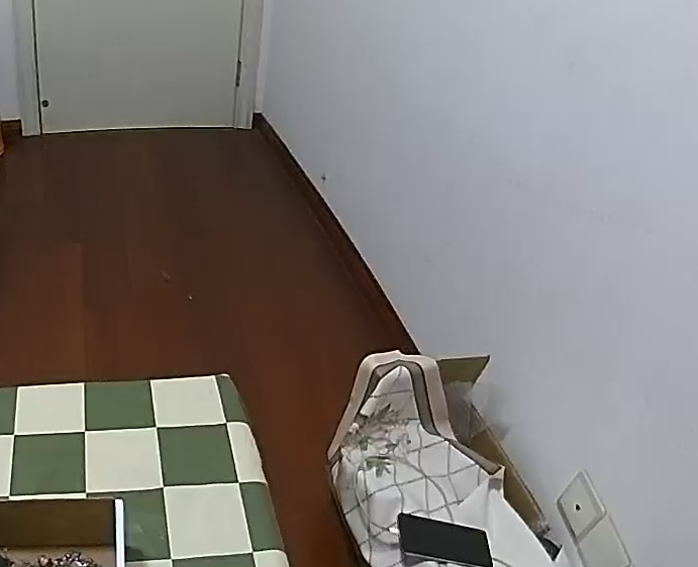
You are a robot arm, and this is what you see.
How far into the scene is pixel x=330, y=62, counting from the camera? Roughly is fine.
around 179 cm
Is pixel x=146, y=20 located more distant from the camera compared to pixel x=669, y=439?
yes
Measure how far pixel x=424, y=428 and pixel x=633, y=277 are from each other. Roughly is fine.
around 44 cm
